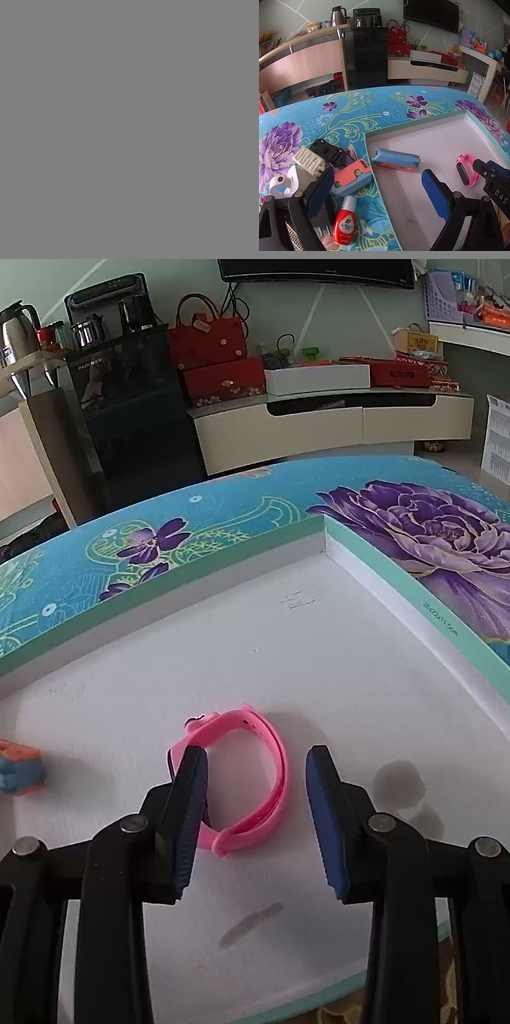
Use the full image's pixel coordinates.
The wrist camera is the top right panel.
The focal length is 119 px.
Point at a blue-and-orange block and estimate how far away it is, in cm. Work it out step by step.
Pixel: (396, 160)
Edges: (375, 156), (419, 164)
Apparent size = √((419 - 375)² + (164 - 156)²) = 45 px
Actual size ≈ 6.4 cm
Depth = focal length × actual size / apparent size = 119 × 6.4 / 45 = 16.9 cm
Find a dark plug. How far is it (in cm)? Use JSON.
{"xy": [322, 218], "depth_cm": 11.5}
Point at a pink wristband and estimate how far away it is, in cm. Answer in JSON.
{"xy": [466, 170], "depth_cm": 15.3}
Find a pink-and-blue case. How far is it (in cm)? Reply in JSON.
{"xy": [351, 179], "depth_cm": 16.5}
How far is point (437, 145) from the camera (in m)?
0.218
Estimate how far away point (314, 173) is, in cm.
14.9
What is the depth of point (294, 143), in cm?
23.0
